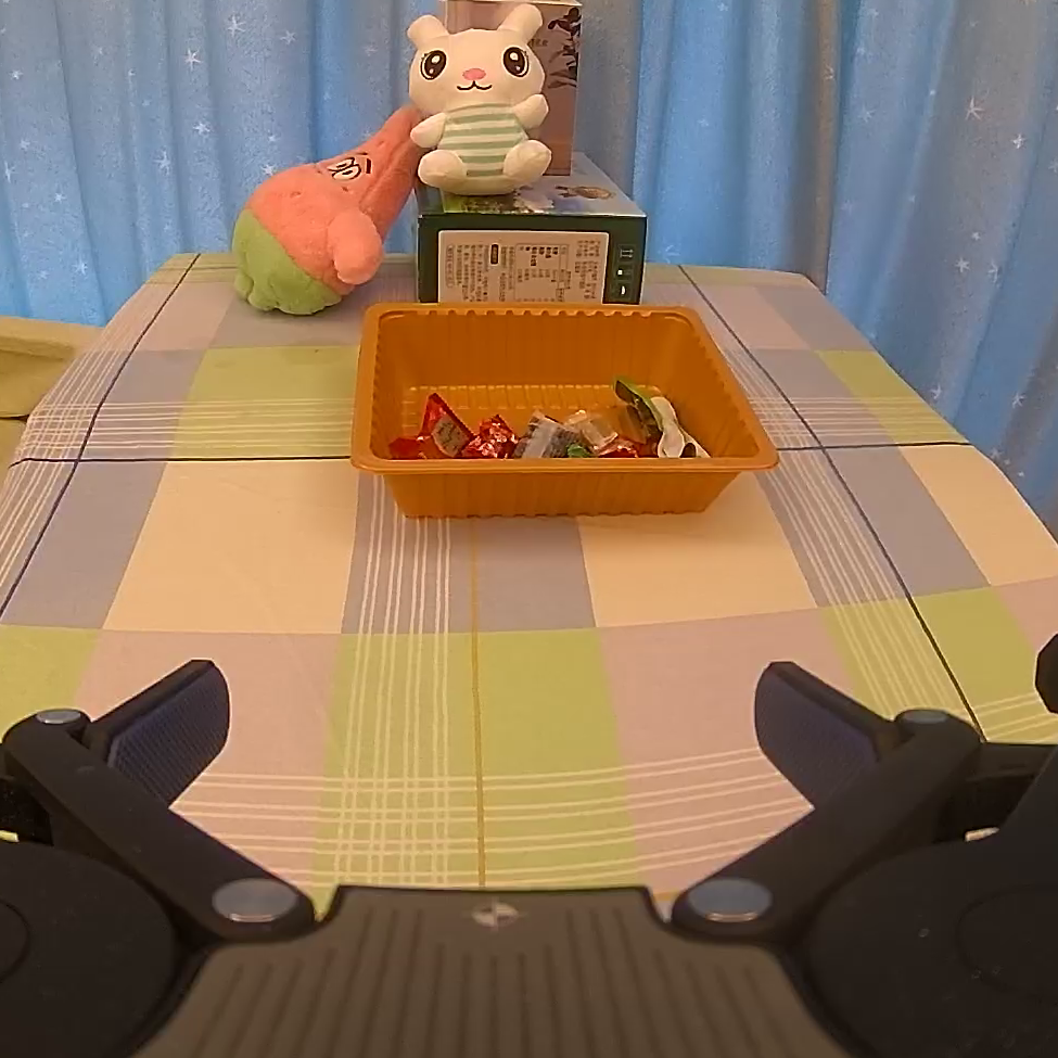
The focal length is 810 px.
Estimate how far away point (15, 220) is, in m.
1.208
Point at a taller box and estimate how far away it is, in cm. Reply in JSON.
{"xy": [462, 8], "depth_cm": 68.7}
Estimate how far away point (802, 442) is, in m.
0.635
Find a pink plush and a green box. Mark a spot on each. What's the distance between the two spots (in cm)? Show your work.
Pink plush: at (311, 228), depth ≈ 72.8 cm
Green box: at (565, 238), depth ≈ 69.7 cm
Difference in the image plane ≈ 23.6 cm
Depth difference = 72.8 − 69.7 = 3.1 cm
Distance = √(difference in the image plane² + depth difference²) = √(23.6² + 3.1²) = 23.8 cm
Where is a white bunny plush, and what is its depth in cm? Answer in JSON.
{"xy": [474, 81], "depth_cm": 65.6}
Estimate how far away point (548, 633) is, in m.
0.462
